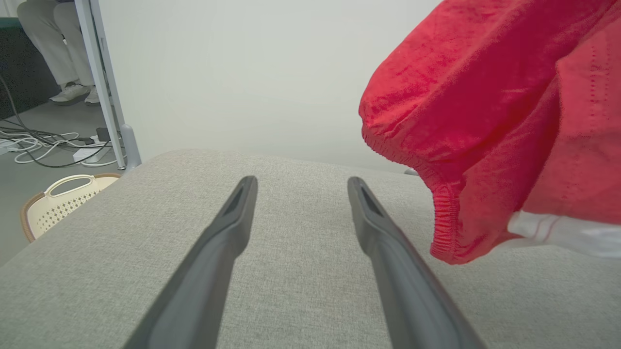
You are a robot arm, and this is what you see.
> What's the distance from my viewpoint to the spot at pixel x=168, y=141? [centimeters] Roughly is fine. Digits only.
81
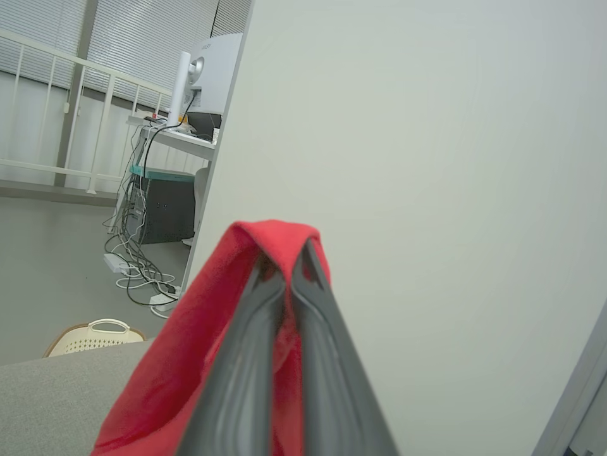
> What's the distance from my viewpoint to the spot at pixel x=413, y=164? [centimeters] Roughly is fine. Digits only.
61
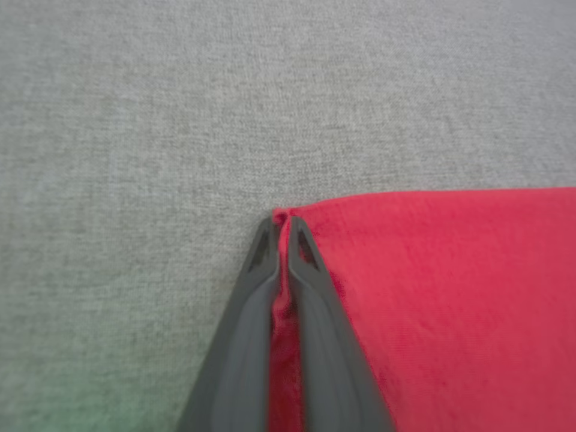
> What's the distance from my viewpoint to the jersey located at x=508, y=299? [centimeters] Roughly is fine. Digits only.
10
